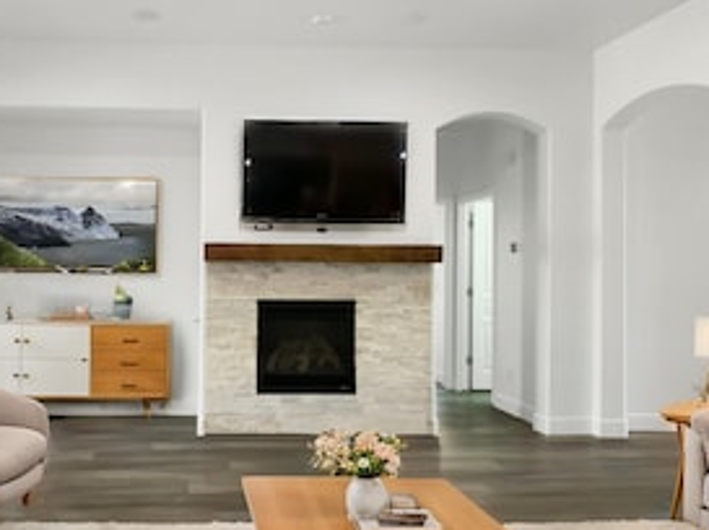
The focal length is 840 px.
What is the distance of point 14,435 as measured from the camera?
12.4ft

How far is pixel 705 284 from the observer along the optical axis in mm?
6933

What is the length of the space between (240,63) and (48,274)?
2.43 meters

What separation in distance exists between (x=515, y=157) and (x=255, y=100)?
2.62m

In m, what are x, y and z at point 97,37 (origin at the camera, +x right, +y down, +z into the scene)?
(-1.86, -1.63, 5.82)

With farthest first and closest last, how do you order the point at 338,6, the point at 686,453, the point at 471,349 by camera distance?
the point at 471,349
the point at 338,6
the point at 686,453

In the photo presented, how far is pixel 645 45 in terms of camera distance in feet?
19.8

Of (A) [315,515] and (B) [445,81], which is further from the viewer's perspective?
(B) [445,81]

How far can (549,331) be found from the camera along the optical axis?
6.59 metres

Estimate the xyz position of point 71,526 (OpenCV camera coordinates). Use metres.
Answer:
(-1.36, 1.25, 3.85)

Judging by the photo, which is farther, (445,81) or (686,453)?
(445,81)

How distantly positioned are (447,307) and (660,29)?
13.9ft

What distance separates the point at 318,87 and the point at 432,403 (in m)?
2.51

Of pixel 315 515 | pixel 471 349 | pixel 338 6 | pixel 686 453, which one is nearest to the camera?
pixel 315 515

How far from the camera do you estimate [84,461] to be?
515 centimetres

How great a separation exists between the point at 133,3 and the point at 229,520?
316cm

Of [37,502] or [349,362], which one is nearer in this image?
[37,502]

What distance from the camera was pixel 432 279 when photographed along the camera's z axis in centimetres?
647

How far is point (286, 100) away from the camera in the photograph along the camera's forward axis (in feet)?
20.5

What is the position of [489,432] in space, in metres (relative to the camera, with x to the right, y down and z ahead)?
(0.98, 1.28, 6.71)

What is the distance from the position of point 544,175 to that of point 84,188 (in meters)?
3.67

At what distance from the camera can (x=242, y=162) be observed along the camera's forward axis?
6.17 m

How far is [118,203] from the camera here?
692cm
